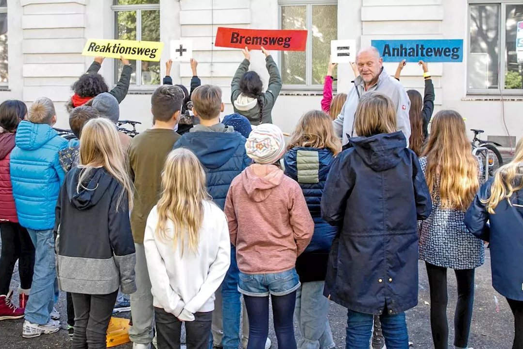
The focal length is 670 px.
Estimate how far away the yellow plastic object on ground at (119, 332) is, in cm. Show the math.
Opposite edges: (113, 316), (113, 347)
Real span ≈ 23.6 cm
Apparent span = 347 - 316 = 31 px
Distance from the camera = focal length * real span / apparent span = 670 * 23.6 / 31 = 510.1 cm
